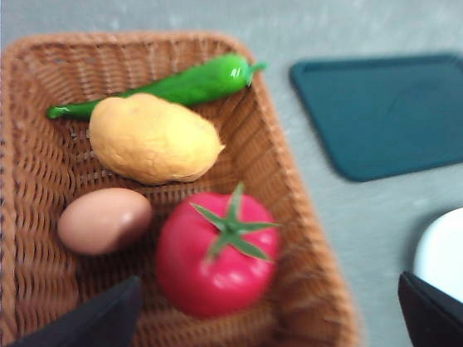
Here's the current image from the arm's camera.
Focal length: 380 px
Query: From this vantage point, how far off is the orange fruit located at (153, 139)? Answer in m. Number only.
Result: 0.267
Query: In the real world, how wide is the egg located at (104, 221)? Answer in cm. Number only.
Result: 4.2
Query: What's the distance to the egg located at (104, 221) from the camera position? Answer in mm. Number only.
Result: 250
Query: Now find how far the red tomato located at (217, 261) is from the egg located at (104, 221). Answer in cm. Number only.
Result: 8.7
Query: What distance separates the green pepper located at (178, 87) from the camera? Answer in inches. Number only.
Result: 12.5
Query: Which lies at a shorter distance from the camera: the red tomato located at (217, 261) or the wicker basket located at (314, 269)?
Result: red tomato
